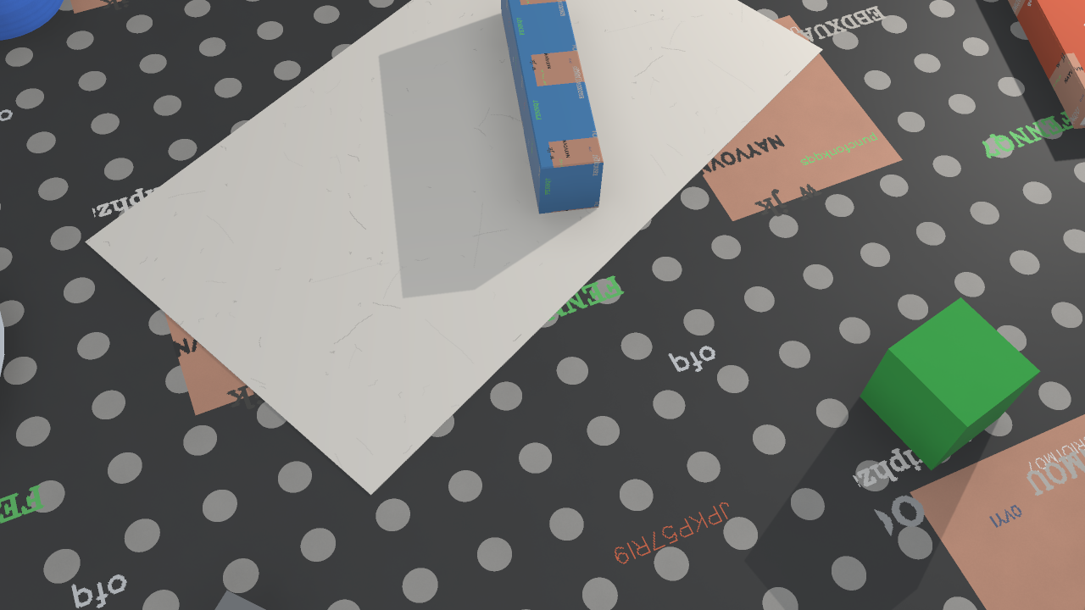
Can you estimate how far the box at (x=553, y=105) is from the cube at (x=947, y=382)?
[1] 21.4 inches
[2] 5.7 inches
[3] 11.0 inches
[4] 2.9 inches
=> 3
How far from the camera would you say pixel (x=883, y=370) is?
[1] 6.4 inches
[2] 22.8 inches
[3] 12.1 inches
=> 2
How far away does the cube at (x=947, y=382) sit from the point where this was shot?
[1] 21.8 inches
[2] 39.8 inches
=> 1
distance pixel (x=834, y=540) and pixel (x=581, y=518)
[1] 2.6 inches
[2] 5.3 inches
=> 2
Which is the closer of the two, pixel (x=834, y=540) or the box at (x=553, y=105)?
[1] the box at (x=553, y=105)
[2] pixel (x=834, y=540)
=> 2
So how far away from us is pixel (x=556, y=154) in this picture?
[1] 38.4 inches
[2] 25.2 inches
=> 2
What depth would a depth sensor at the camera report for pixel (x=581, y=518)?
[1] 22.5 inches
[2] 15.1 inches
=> 1
